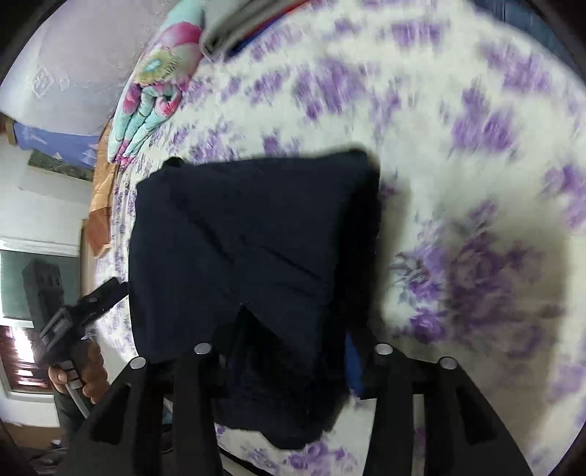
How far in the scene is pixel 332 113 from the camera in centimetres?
13.5

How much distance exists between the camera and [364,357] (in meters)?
0.075

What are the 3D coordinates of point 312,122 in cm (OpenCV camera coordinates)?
(1.3, -9.2, 14.4)

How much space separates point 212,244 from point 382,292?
4.48 inches

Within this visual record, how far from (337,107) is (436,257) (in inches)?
4.58

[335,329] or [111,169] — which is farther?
[111,169]

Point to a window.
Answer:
(13,283)

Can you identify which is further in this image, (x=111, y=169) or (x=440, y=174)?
(x=111, y=169)

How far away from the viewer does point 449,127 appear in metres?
0.087

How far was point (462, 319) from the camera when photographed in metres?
0.084

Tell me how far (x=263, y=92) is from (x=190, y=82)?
9.98 inches

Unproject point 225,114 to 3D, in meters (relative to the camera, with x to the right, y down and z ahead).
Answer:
(-0.078, -0.153, 0.215)

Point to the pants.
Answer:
(249, 238)

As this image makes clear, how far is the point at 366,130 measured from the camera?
0.388ft

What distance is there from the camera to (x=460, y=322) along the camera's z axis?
0.278 feet

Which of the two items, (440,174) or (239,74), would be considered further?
(239,74)

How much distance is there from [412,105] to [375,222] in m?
0.078

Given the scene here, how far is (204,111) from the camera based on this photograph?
24.9cm

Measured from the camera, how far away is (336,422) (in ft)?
0.383
